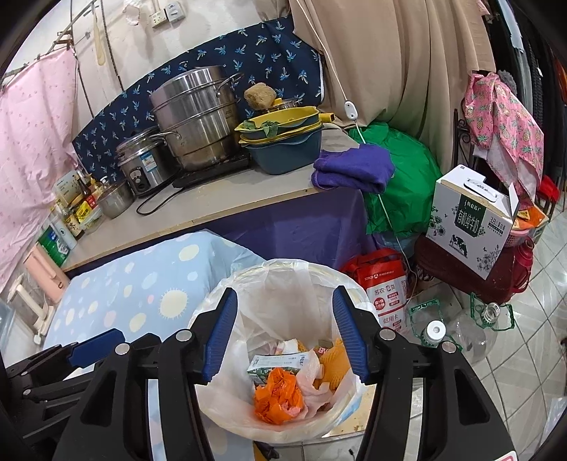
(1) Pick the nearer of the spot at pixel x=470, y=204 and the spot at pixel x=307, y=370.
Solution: the spot at pixel x=307, y=370
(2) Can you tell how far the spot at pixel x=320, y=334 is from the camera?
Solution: about 40.4 cm
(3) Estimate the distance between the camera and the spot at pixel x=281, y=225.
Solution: about 64.3 cm
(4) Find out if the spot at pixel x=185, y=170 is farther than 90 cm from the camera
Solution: no
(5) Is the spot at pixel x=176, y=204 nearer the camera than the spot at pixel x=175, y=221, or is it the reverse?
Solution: the spot at pixel x=175, y=221
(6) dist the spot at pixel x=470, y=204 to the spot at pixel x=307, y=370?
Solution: about 56.3 cm
